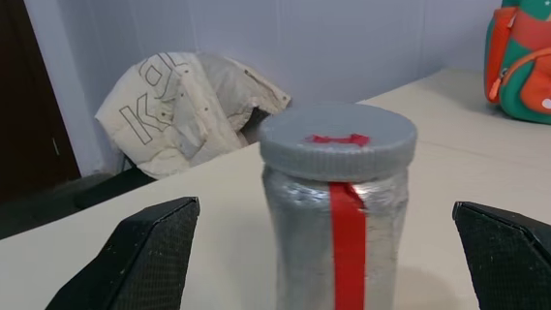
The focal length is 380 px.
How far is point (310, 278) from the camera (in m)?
0.12
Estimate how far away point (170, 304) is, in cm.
8.1
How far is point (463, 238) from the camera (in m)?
0.10
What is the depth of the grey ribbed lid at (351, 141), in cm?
12.3
